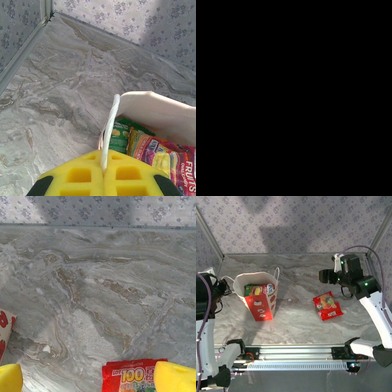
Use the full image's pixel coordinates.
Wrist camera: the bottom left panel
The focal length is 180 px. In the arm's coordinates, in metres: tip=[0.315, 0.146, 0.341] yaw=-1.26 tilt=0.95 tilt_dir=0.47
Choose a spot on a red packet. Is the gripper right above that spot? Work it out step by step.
Red packet: at (131, 383)
Where the gripper would land: (120, 390)
Gap right in the picture ≈ 0.020 m
Gap up in the picture ≈ 0.010 m
Picture right, in the arm's axes = (cos(yaw), sin(yaw)) = (cos(-1.26), sin(-1.26)) = (0.306, -0.952)
Picture up, in the arm's axes = (-sin(yaw), cos(yaw)) = (0.952, 0.306)
Move = gap right · picture right + gap up · picture up = 0.020 · (0.306, -0.952) + 0.010 · (0.952, 0.306) = (0.016, -0.016) m
New position = tip + move = (0.315, 0.146) + (0.016, -0.016) = (0.331, 0.130) m
Distance to move = √(0.016² + (-0.016)²) = 0.023 m
Lined up (within 0.02 m)? 0.023 ≥ 0.02, so no
